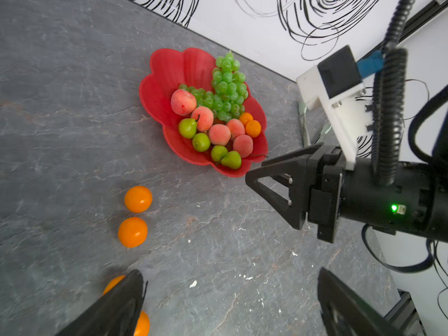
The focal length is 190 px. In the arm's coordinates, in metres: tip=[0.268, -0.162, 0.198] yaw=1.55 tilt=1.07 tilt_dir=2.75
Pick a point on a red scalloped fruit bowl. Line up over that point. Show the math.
Red scalloped fruit bowl: at (168, 73)
Spot straight below the gripper: (148, 276)
Offset right in the image: about -0.031 m (measured in the arm's xy plane; from this camera angle, the point appears right of the landing spot)
Offset up in the image: about 0.300 m
Image right, in the arm's axes = (cos(yaw), sin(yaw)) = (cos(1.55), sin(1.55)) = (0.021, 1.000)
Image up, in the arm's axes = (-sin(yaw), cos(yaw)) = (-1.000, 0.021)
Move = offset right * image right + offset up * image up = -0.031 * (0.021, 1.000) + 0.300 * (-1.000, 0.021) = (-0.301, -0.025) m
New position = tip + move = (0.268, -0.162) + (-0.301, -0.025) = (-0.033, -0.187) m
Length of the move = sqrt((-0.301)^2 + (-0.025)^2) = 0.302 m
Lined up already (within 0.02 m)? 0.302 >= 0.02, so no
